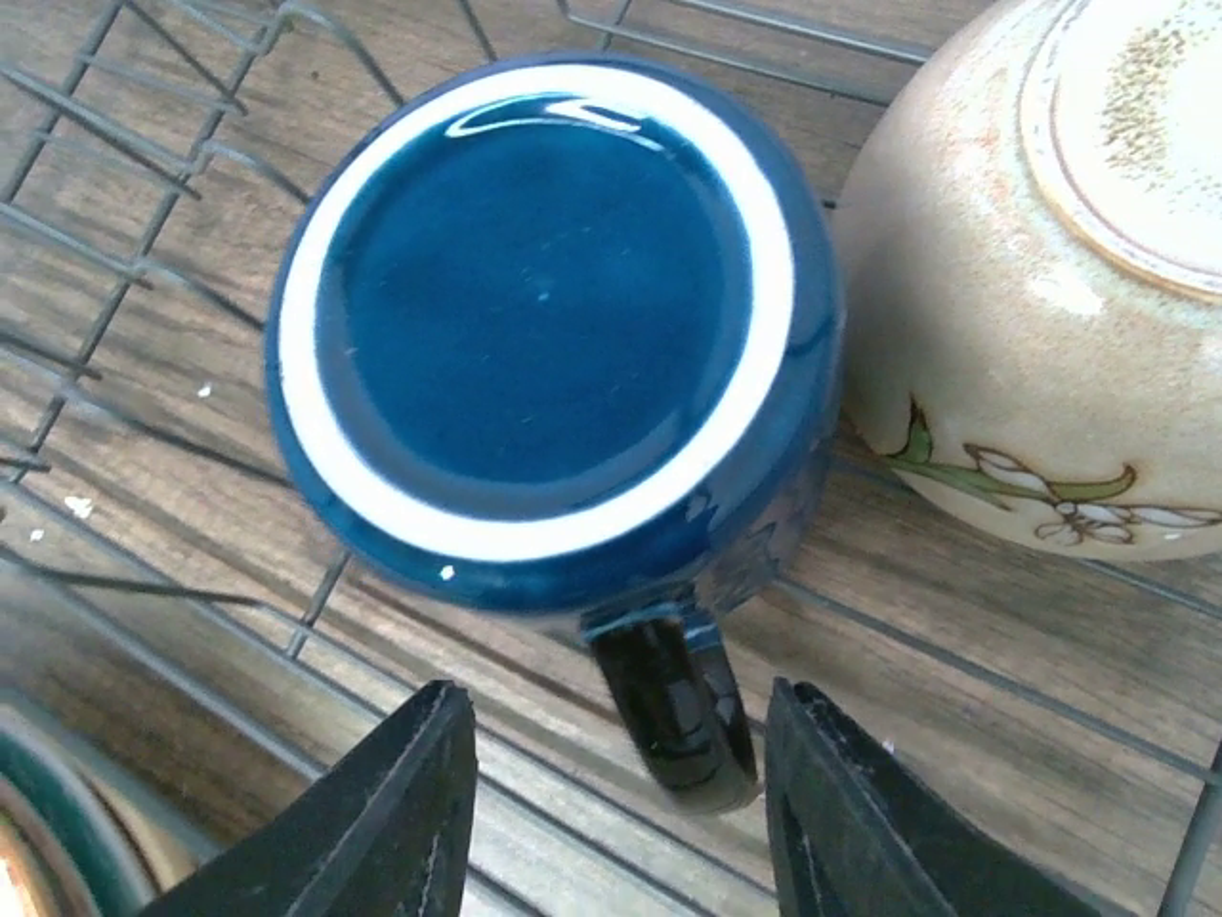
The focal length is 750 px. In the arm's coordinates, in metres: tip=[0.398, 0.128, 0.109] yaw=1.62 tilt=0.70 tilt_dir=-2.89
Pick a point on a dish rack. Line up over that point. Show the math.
Dish rack: pixel (73, 128)
Where the gripper would land: (631, 720)
Error right in the picture: about -0.210 m
Error up in the picture: about 0.186 m
Picture right, in the arm's axes = (cos(yaw), sin(yaw)) = (cos(1.62), sin(1.62)) = (-0.049, 0.999)
Picture up, in the arm's axes = (-sin(yaw), cos(yaw)) = (-0.999, -0.049)
Move = error right * picture right + error up * picture up = -0.210 * (-0.049, 0.999) + 0.186 * (-0.999, -0.049) = (-0.176, -0.219) m
Target = tip + move = (0.398, 0.128) + (-0.176, -0.219) = (0.222, -0.091) m
Distance to move = sqrt((-0.176)^2 + (-0.219)^2) = 0.281 m
Lined up already (within 0.02 m)? 0.281 >= 0.02, so no
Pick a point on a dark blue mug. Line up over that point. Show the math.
Dark blue mug: pixel (558, 316)
Where the gripper would land: (631, 720)
Error right in the picture: about -0.005 m
Error up in the picture: about 0.052 m
Picture right, in the arm's axes = (cos(yaw), sin(yaw)) = (cos(1.62), sin(1.62)) = (-0.049, 0.999)
Picture up, in the arm's axes = (-sin(yaw), cos(yaw)) = (-0.999, -0.049)
Move = error right * picture right + error up * picture up = -0.005 * (-0.049, 0.999) + 0.052 * (-0.999, -0.049) = (-0.052, -0.008) m
Target = tip + move = (0.398, 0.128) + (-0.052, -0.008) = (0.346, 0.120) m
Distance to move = sqrt((-0.052)^2 + (-0.008)^2) = 0.053 m
Lined up already (within 0.02 m)? 0.053 >= 0.02, so no
